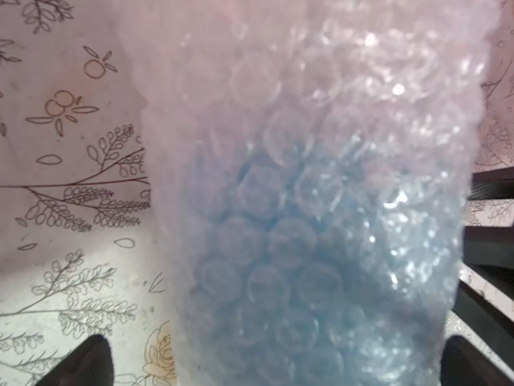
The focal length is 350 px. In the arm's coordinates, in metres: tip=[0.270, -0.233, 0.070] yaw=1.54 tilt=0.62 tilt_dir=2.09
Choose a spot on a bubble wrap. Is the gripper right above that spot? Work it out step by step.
Bubble wrap: pixel (306, 38)
Going straight down, the gripper lands at: (209, 256)
Offset right in the picture ≈ -0.008 m, after correcting for the viewing angle (in raw pixels, the point is right of the landing spot)
Offset up in the picture ≈ 0.072 m
Picture right, in the arm's axes = (cos(yaw), sin(yaw)) = (cos(1.54), sin(1.54)) = (0.031, 1.000)
Picture up, in the arm's axes = (-sin(yaw), cos(yaw)) = (-1.000, 0.031)
Move = offset right · picture right + offset up · picture up = -0.008 · (0.031, 1.000) + 0.072 · (-1.000, 0.031) = (-0.072, -0.006) m
New position = tip + move = (0.270, -0.233) + (-0.072, -0.006) = (0.198, -0.239) m
Length of the move = √((-0.072)² + (-0.006)²) = 0.072 m
Lined up (within 0.02 m)? 0.072 ≥ 0.02, so no
